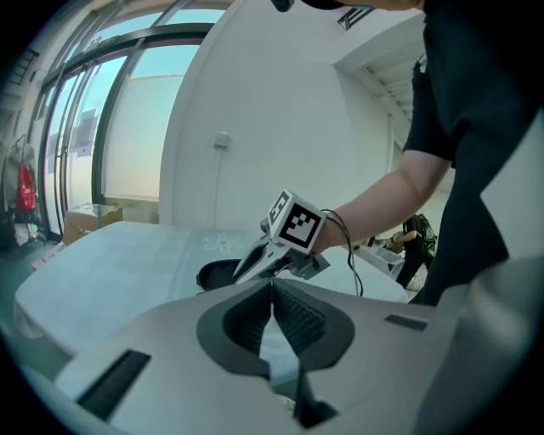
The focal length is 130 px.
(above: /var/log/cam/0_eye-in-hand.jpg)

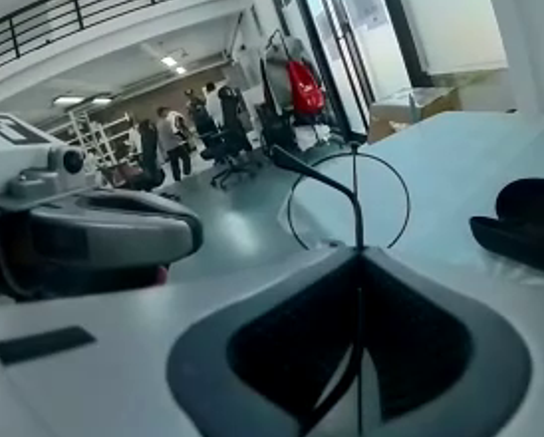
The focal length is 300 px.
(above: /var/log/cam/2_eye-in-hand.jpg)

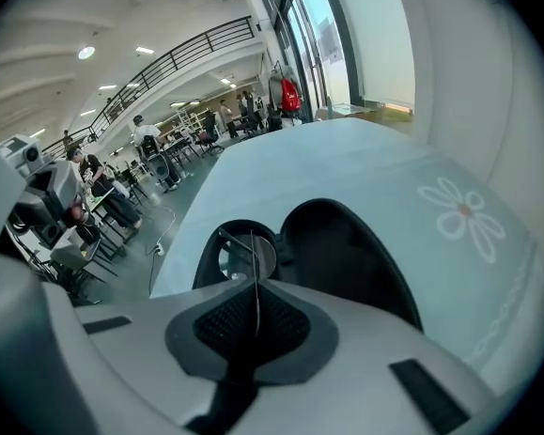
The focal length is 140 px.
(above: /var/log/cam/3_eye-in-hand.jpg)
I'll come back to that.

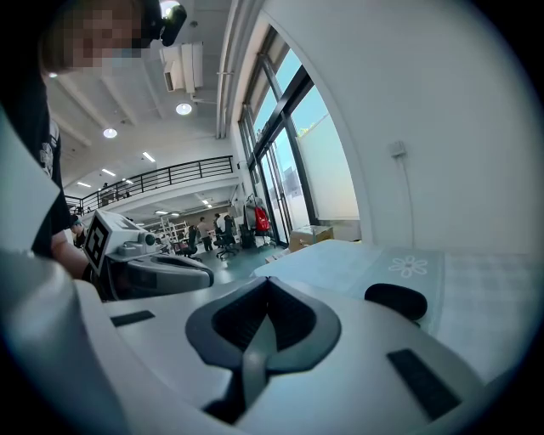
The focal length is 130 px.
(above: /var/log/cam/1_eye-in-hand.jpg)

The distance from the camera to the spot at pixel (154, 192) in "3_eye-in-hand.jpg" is 279.0 centimeters.
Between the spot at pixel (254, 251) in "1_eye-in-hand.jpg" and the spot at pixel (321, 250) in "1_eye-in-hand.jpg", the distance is 292.2 centimeters.
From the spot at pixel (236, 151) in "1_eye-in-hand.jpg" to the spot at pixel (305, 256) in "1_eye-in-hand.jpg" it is 436.5 centimeters.
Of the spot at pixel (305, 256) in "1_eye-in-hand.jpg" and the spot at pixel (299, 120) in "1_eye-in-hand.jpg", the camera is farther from the spot at pixel (299, 120) in "1_eye-in-hand.jpg".
